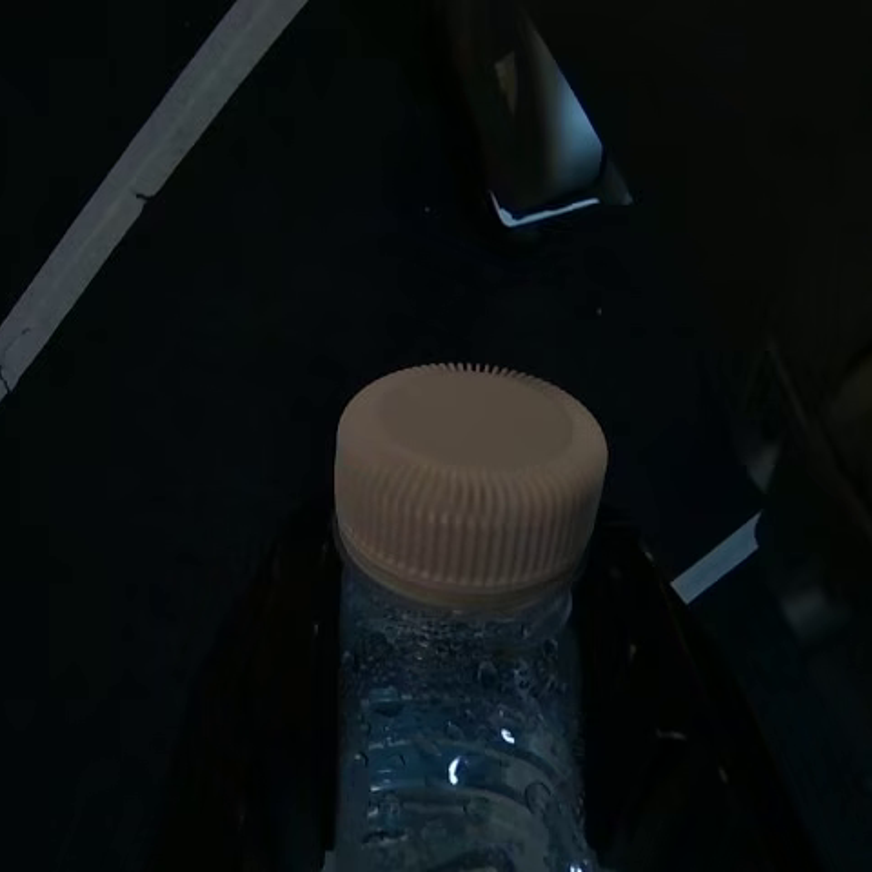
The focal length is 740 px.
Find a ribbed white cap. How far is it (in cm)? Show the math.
Location: (467, 473)
Endpoints: (334, 475), (598, 497)
Size in pixels = √((598 − 334)² + (497 − 475)²) = 265 px
Actual size ≈ 2.7 cm
Depth = focal length × actual size / size in pixels = 740 × 2.7 / 265 = 7.5 cm
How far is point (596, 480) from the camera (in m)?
0.074
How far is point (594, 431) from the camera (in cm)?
7.8
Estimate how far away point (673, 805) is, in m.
0.067
